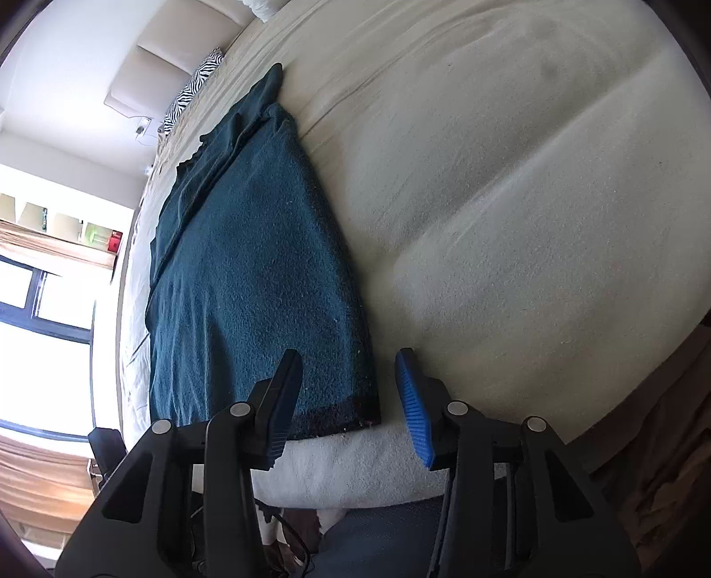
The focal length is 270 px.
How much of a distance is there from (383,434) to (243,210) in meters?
0.23

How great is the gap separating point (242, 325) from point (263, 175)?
0.14 m

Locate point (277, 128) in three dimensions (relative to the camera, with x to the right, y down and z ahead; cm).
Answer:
(-7.4, -16.5, 24.7)

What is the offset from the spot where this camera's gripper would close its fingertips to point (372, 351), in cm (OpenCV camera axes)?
(1.2, -0.2, 1.3)

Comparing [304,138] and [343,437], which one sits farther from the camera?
[304,138]

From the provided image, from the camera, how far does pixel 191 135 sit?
2.107 ft

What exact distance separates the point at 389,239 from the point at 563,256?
0.09 metres

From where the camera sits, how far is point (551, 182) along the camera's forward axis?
9.8 cm

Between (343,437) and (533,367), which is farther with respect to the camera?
(343,437)

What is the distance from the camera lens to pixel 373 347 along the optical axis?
0.14 meters

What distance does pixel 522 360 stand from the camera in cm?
9.7

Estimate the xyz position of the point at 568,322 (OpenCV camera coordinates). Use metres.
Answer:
(0.091, 0.015, 0.086)

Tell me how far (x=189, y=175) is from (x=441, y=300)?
1.737 feet

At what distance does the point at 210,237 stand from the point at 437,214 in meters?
0.26

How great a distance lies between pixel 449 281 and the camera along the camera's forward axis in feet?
0.41

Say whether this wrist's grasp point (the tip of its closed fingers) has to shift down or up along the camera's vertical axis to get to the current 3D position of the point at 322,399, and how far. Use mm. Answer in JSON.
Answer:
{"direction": "down", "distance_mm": 27}

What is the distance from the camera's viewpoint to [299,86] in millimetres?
273

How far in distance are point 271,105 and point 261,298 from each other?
23.9 cm

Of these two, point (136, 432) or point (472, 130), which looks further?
point (136, 432)

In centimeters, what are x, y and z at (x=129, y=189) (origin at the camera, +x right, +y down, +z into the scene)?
(-187.5, -83.7, 169.6)

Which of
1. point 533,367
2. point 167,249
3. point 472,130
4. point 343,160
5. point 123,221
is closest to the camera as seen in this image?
point 533,367

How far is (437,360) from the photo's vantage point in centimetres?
12.1

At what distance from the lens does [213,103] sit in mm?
581

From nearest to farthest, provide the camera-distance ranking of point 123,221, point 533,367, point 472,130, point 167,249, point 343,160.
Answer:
point 533,367
point 472,130
point 343,160
point 167,249
point 123,221

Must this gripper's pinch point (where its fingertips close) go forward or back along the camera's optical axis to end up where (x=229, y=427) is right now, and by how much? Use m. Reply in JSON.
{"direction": "back", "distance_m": 0.062}

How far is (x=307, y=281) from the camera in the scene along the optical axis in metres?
0.18

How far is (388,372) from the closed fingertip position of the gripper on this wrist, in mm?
22
